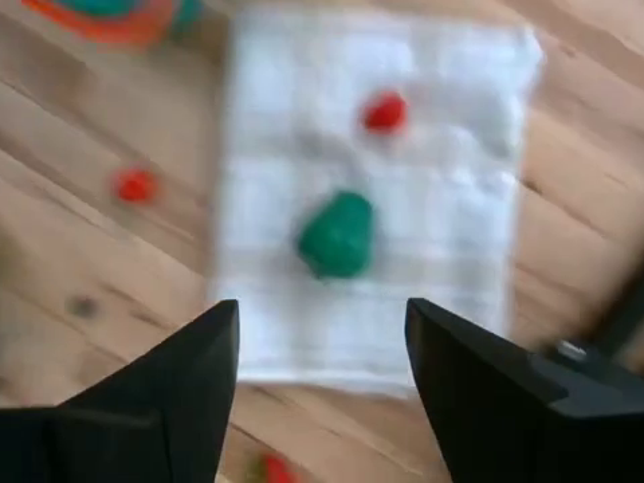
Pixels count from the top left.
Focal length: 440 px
How far are the pincers' tips from the small red berry at (384, 118)?
Options: 0.054 m | 0.103 m | 0.195 m

0.195 m

